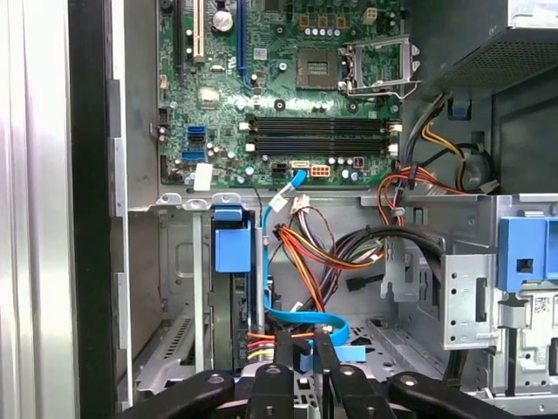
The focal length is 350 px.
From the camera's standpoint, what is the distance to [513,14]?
214 mm

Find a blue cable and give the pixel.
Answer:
(305, 317)

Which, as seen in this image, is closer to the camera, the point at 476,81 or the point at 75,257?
the point at 75,257

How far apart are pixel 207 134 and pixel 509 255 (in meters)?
0.272

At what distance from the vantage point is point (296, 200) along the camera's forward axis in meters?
0.356

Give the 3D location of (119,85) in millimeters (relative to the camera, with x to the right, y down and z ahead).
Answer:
(-90, -72, 191)

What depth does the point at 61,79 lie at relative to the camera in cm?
34.8

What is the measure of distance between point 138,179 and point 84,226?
4.00 inches

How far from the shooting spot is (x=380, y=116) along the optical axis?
35.5 centimetres

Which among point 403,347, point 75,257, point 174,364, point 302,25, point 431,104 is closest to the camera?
point 75,257

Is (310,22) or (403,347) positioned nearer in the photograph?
(403,347)

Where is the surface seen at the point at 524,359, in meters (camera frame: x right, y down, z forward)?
(0.161, 0.095, 0.224)

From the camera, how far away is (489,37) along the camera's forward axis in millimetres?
231

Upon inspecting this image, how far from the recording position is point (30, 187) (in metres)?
0.351

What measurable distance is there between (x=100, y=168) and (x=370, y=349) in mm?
267

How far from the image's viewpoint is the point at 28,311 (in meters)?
0.356

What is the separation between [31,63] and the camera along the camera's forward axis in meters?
0.345

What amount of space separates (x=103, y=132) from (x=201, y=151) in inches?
6.11
